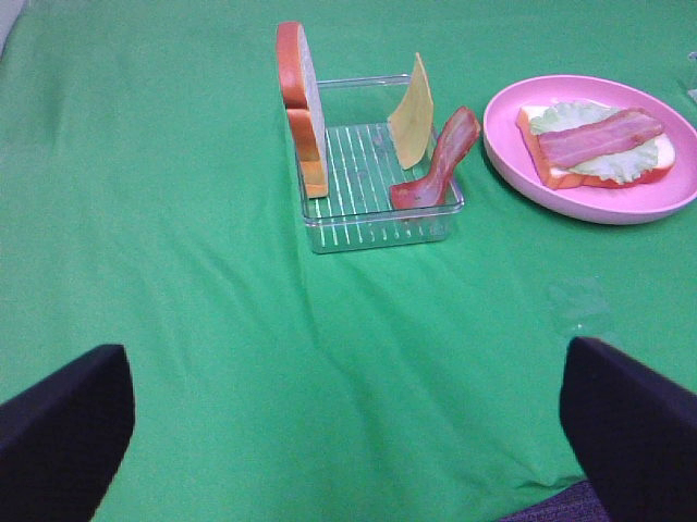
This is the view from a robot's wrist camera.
pixel 529,458 camera depth = 36 centimetres
pixel 183,221 z-depth = 49 centimetres
pixel 607,294 depth (from camera) = 44 centimetres
